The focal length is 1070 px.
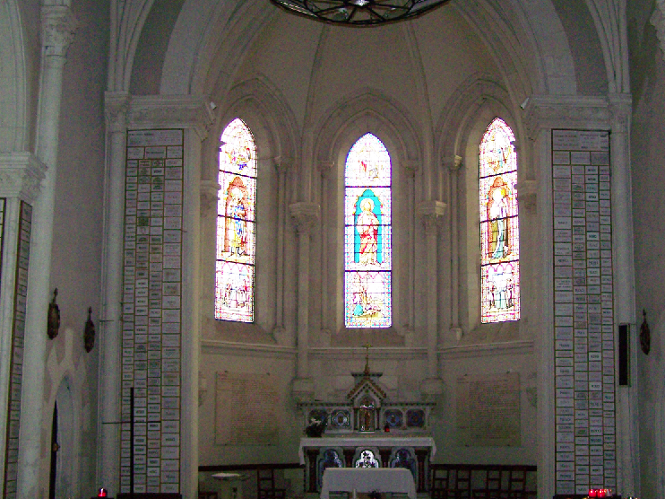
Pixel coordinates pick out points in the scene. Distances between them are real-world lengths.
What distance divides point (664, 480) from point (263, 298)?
11850 millimetres

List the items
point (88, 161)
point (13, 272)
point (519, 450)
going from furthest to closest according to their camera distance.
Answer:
point (519, 450) → point (88, 161) → point (13, 272)

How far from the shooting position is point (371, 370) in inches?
1048

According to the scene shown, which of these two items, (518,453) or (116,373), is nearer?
(116,373)

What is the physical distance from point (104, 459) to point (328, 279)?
31.4 feet

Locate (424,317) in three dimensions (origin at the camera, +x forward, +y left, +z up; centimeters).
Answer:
(2678, -230, -169)

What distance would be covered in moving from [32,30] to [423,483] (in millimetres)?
12853

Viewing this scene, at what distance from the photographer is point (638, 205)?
1944cm

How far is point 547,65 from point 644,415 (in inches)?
268

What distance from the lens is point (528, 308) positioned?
960 inches

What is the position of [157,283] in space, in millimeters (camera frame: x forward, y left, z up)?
(20160, 3272, -627)

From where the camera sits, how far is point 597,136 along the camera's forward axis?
20235 millimetres

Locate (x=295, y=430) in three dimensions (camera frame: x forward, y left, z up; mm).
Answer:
(26032, 896, -4368)

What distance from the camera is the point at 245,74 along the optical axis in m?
26.5

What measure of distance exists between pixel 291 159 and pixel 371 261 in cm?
333

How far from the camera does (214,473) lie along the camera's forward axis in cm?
2376

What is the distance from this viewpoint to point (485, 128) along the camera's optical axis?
87.7 feet

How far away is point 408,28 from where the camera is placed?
2633cm

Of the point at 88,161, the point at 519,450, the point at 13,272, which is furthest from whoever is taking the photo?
the point at 519,450

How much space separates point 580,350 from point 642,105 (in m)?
4.61

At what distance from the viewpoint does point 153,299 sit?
2012 cm

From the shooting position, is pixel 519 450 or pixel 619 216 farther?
pixel 519 450
